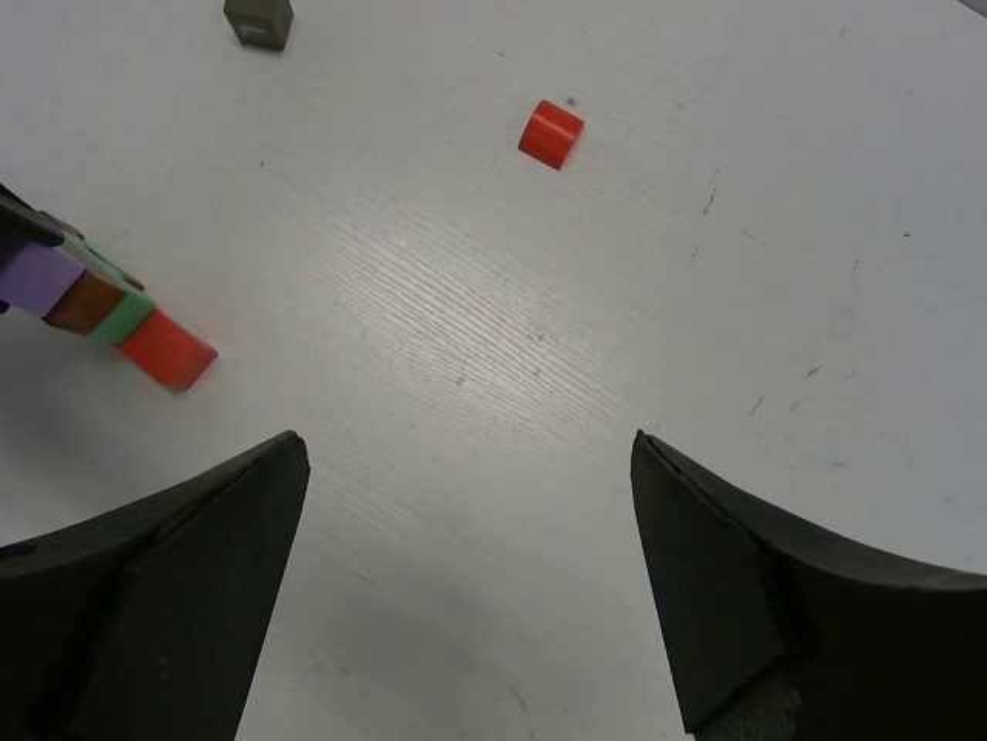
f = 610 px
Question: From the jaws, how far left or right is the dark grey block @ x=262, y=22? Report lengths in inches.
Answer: Estimate: 5.3 inches left.

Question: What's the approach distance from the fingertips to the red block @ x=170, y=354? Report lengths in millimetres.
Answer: About 138 millimetres, forward only.

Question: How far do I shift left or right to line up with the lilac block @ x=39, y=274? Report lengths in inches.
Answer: 7.5 inches left, more or less.

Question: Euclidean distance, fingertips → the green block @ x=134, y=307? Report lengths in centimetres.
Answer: Around 25.5 centimetres, I'd say.

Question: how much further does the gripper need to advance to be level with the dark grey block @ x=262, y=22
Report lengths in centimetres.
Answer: Around 31.3 centimetres forward.

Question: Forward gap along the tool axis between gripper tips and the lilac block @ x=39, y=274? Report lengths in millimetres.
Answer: The lilac block @ x=39, y=274 is 115 millimetres ahead.

